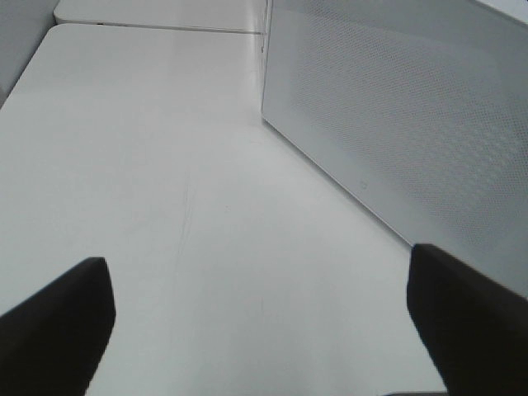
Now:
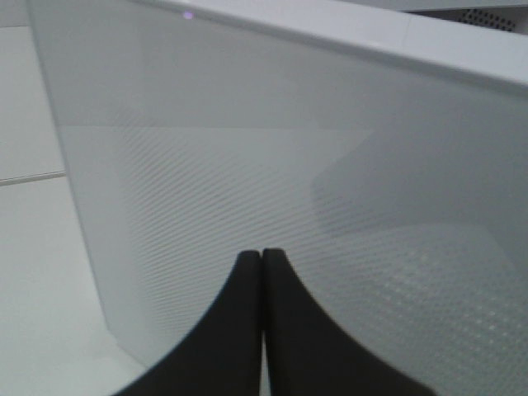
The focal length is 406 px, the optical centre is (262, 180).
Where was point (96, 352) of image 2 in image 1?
[251, 117]
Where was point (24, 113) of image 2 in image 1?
out of view
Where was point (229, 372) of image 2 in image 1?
on the gripper
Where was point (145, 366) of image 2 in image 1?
[277, 128]
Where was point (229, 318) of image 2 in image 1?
on the gripper
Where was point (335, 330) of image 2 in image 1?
on the gripper
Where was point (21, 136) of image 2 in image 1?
out of view
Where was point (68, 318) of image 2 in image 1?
[236, 99]
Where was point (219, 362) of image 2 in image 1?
on the gripper
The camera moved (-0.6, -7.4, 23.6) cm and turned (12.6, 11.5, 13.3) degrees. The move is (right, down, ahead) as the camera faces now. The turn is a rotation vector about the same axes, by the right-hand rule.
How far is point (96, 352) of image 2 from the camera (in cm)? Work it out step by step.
Same point in image 1: (251, 117)
Lens distortion: small
With the camera's turn undone = (251, 117) rotated by (-12.6, -11.5, -13.3) degrees = (165, 220)
Disparity in y = 220 - 352 = -132 px
Pixels from centre = 220 - 180 = 40 px
Depth = (focal length * move down - pixels from centre * move ahead) / disparity = (406 * (-7.4) - 40 * 23.6) / (-132) = (-3004.4 - 944) / (-132) = -3948.4 / (-132) = 29.9 cm
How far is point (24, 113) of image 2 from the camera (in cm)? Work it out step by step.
Same point in image 1: out of view, so can't triangulate
Estimated depth ~ 60.6 cm
